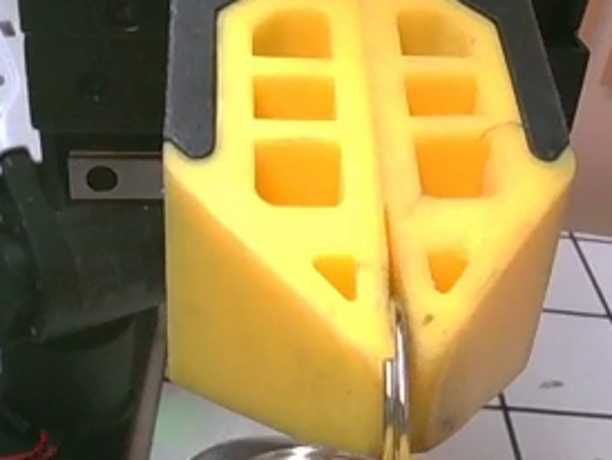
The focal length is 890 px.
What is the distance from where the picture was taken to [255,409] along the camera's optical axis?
10.5 centimetres

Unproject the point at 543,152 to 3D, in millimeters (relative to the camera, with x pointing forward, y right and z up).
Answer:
(107, 29, 10)

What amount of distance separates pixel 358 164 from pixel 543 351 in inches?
19.52

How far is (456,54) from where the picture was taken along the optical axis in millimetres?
122

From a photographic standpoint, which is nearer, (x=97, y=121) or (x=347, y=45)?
(x=347, y=45)

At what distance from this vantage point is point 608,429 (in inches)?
20.22

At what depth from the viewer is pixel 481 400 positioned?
0.103 m

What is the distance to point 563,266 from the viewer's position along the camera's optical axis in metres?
0.657

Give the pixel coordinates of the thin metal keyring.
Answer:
(394, 418)

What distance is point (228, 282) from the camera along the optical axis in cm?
9.9

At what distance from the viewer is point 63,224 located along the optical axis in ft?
1.197

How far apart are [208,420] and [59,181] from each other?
0.329 meters

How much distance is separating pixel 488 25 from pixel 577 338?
50.0 cm

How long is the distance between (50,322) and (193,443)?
0.129 metres

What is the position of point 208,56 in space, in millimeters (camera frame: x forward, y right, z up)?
(112, -12, 22)

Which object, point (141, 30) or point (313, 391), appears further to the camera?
point (141, 30)

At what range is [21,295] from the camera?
368mm
